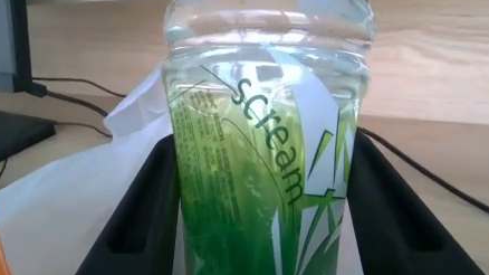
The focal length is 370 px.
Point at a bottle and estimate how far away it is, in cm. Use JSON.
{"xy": [268, 22], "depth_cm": 9.2}
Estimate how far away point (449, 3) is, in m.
0.349
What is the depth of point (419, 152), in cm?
35.8
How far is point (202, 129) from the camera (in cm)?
10.1
